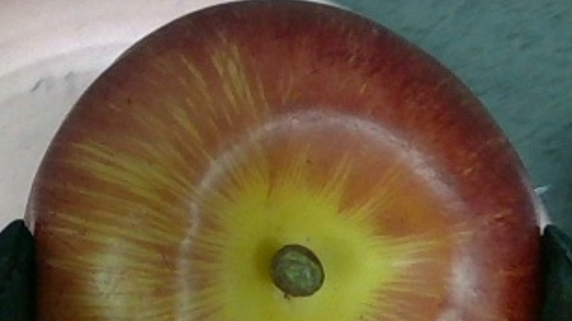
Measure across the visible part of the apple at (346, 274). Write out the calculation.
Physical span ≈ 6.4 cm
Edge pixels: (38, 274), (539, 274)
Apparent span = 539 − 38 = 501 px
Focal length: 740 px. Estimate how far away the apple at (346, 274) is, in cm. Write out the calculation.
Depth = focal length × physical span ÷ apparent span = 740 × 6.4 ÷ 501 = 9.5 cm
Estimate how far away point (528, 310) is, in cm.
9.3
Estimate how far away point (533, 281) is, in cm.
9.6
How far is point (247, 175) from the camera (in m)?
0.092
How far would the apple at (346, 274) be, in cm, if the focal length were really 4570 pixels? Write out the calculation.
Depth = focal length × physical span ÷ apparent span = 4570 × 6.4 ÷ 501 = 58.4 cm
